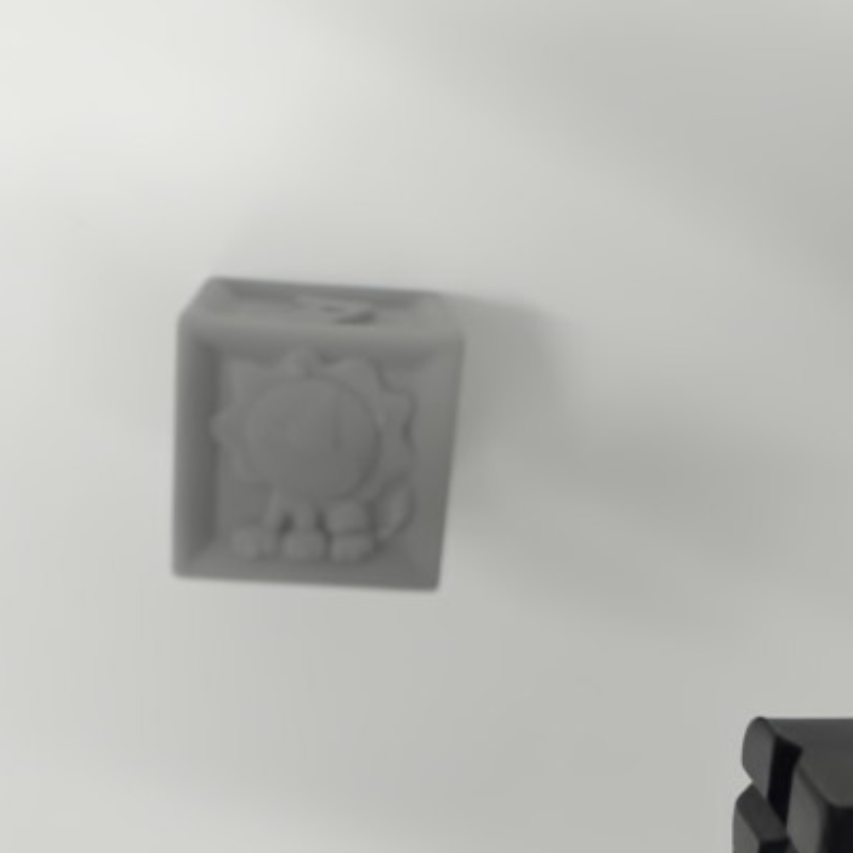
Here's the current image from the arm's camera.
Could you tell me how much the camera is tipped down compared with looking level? 75°.
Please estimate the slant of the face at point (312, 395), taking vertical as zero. 89°.
